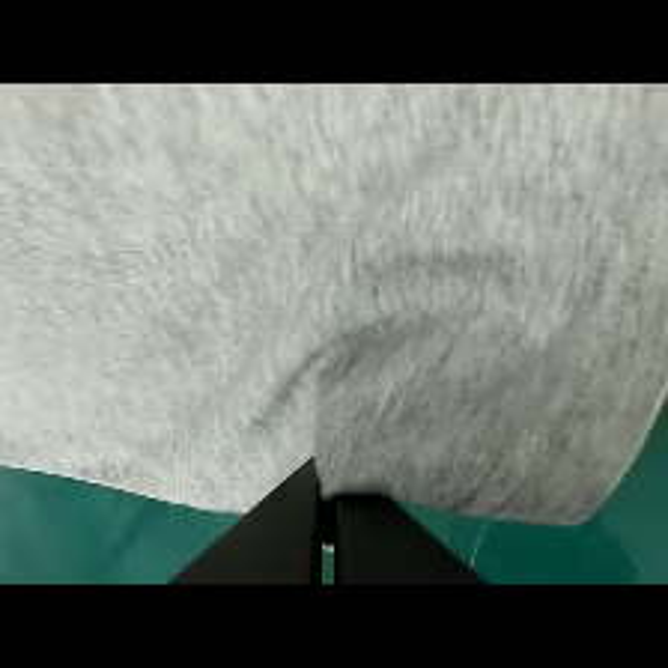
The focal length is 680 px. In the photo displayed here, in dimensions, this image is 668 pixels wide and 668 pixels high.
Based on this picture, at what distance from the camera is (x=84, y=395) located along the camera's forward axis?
0.220 m

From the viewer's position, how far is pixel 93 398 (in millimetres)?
221

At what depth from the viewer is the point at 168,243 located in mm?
179

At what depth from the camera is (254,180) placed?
163mm

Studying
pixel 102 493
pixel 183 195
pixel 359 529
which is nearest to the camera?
pixel 359 529

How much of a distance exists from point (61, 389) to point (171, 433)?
1.52 inches

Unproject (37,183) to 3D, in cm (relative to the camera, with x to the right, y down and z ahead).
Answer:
(-6.5, -4.8, 17.6)

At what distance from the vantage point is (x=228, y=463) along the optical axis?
0.219 m

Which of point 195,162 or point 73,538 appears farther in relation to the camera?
point 73,538

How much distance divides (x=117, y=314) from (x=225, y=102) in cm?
7.2

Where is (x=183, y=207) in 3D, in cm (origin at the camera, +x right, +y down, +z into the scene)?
(-2.7, -4.1, 17.2)

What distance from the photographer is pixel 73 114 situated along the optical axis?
16.3 centimetres

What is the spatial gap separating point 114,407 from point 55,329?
0.032 m

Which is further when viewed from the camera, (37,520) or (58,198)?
(37,520)

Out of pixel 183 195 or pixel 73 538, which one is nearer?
pixel 183 195

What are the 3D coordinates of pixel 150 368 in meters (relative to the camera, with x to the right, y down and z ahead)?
(-0.042, -0.001, 0.207)

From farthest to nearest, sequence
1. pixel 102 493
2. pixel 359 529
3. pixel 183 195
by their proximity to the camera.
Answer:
pixel 102 493 → pixel 183 195 → pixel 359 529

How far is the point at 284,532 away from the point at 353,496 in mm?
21

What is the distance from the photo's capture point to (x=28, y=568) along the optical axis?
11.05 inches

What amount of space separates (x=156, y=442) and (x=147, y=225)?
78 mm

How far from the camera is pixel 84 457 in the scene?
0.781 feet

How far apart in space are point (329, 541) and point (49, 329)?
0.108m

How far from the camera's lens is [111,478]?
0.788ft
